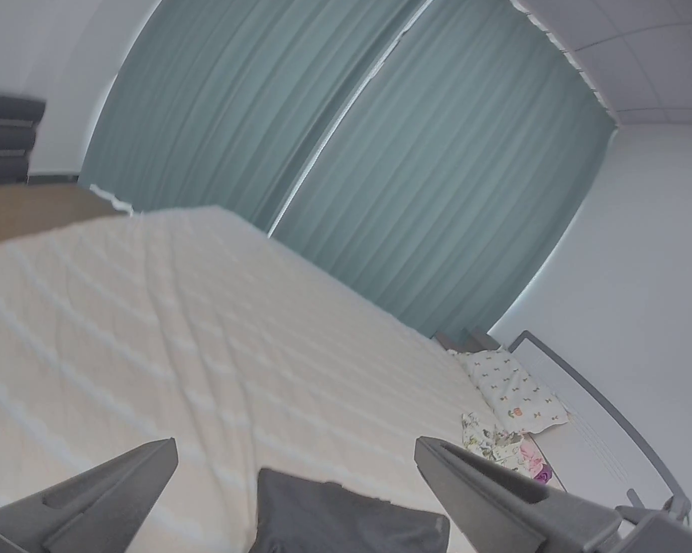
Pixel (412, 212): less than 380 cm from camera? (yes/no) yes
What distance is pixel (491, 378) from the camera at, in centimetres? 136.1 cm or so.
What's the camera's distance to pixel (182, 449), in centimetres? Close to 19.7 cm.
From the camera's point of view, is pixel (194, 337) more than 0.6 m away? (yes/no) no
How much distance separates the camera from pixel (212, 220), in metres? Estimated at 0.948 m.
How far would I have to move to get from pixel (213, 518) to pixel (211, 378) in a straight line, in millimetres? Roughly 190 mm.
